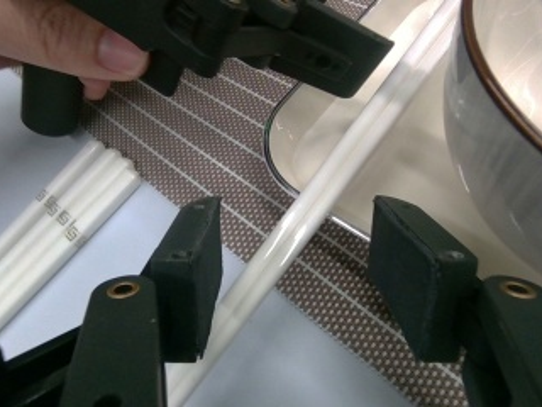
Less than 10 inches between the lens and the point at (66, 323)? Yes.
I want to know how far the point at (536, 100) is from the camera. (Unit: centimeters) Depth: 12.0 centimeters.
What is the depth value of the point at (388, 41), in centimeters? The depth is 12.2 centimeters.
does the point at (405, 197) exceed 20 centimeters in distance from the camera No.
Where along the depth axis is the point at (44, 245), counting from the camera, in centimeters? Roughly 14.3 centimeters from the viewpoint.
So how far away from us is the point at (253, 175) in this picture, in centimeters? The point at (253, 175) sits about 15.0 centimeters away.
